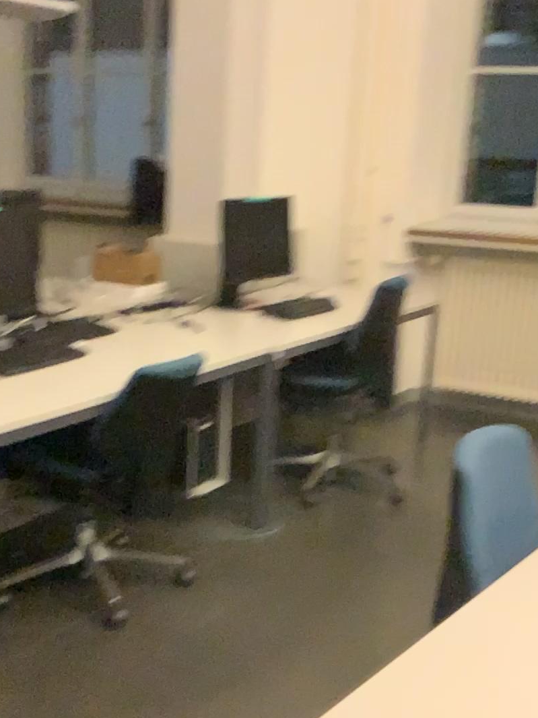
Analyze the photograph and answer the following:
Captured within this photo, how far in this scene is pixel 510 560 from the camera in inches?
83.1

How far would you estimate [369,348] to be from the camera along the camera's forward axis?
14.8ft

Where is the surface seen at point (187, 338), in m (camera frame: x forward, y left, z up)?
(4.01, 0.30, 0.08)

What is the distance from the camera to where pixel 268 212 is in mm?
4998

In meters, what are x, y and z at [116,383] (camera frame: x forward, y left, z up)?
(3.20, 0.45, -0.07)

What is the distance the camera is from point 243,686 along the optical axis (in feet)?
9.76

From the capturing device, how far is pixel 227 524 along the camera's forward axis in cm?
418

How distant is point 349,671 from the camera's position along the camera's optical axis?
3.12m

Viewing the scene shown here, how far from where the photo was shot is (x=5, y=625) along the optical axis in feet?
10.6

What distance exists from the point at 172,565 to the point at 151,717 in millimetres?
1010

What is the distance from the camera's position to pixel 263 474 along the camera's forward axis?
15.4 feet

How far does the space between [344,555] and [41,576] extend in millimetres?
1136

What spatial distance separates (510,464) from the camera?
6.97 ft

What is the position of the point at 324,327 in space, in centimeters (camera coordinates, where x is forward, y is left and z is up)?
(450, -23, 13)
